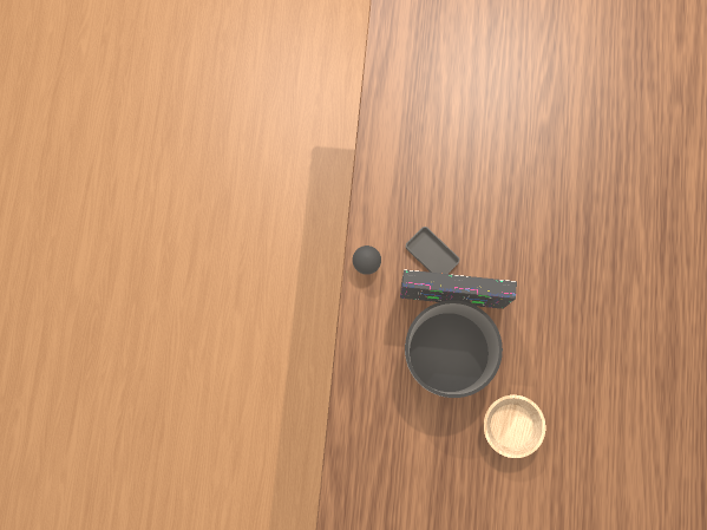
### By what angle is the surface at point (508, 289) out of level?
Approx. 0 deg.

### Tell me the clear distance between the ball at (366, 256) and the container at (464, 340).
Approx. 94 mm.

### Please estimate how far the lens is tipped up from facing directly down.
Approx. 11 deg.

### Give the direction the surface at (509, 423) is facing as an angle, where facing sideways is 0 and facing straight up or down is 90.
Approx. 90 deg.

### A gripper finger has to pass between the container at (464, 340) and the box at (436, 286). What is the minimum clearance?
Approx. 6 mm.

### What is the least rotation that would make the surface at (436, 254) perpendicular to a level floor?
Approx. 90 deg.

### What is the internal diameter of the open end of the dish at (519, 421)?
Approx. 79 mm.

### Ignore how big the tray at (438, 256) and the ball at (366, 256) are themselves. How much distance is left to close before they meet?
Approx. 42 mm.

